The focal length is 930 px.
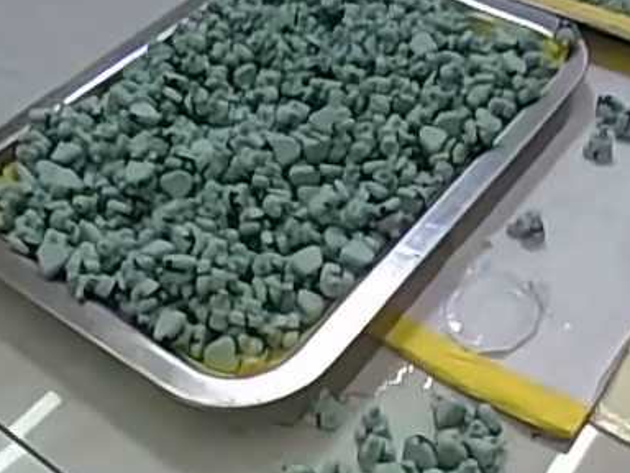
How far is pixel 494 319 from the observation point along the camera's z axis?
35.3cm

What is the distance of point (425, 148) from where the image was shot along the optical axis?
38.8cm

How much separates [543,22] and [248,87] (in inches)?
5.92

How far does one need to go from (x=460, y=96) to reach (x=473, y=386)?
13.5 cm

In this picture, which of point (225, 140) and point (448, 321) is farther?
point (225, 140)

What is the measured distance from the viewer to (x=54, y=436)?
1.084 ft

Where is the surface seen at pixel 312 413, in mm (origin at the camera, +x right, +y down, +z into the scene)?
(-1, 62, 328)

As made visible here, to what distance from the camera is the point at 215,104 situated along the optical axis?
0.41 m

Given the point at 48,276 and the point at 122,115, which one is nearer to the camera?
the point at 48,276

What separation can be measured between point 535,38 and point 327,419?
0.729 ft

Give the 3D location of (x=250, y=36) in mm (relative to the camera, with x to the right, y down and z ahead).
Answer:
(-31, -96, 447)

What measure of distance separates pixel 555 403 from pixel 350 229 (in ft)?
0.33

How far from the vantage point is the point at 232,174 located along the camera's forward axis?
0.38 meters

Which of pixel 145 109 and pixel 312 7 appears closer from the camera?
pixel 145 109

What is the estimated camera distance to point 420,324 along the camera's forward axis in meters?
0.34

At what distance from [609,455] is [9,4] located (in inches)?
15.27

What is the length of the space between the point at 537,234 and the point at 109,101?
0.19 metres

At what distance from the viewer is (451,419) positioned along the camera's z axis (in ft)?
1.06

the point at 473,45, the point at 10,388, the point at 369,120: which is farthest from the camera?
the point at 473,45

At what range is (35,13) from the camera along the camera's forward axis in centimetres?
50.2

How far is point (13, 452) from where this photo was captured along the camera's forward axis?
329 millimetres

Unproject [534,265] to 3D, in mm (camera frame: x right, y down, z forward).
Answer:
(88, 11, 369)

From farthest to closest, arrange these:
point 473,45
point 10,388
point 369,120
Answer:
point 473,45, point 369,120, point 10,388
